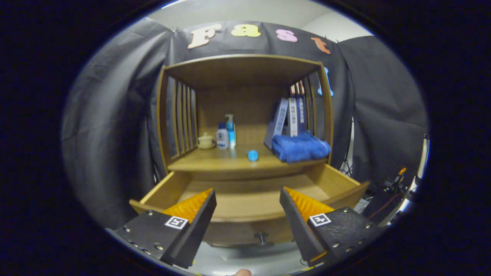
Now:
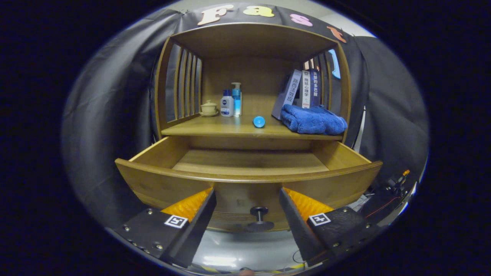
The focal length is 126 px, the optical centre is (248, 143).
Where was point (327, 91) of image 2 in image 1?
[312, 114]
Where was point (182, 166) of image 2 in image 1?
[187, 195]
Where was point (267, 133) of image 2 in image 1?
[261, 166]
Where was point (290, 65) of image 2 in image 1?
[278, 91]
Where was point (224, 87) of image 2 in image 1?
[219, 120]
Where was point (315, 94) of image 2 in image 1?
[302, 121]
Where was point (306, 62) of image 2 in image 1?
[292, 86]
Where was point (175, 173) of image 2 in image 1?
hidden
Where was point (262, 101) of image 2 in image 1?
[254, 130]
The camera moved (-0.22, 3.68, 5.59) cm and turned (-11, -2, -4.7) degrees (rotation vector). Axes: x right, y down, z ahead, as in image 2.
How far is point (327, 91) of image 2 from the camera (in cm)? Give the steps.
Match in image 1: (312, 114)
Lens distortion: too large to triangulate
Depth ~ 35.5 cm
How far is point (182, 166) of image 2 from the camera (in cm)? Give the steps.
Match in image 1: (187, 195)
Lens distortion: too large to triangulate
Depth ~ 32.9 cm
